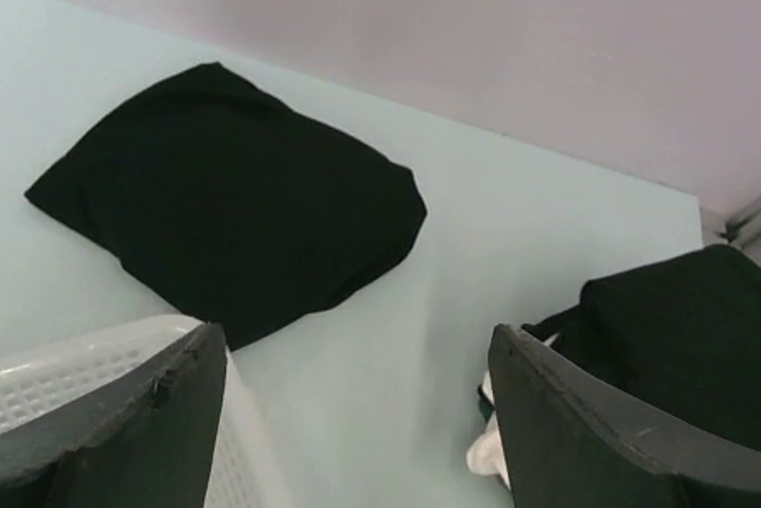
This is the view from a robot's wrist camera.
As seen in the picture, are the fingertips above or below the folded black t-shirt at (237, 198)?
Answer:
below
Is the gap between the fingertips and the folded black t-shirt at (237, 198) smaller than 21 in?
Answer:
yep
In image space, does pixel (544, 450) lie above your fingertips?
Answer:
nope
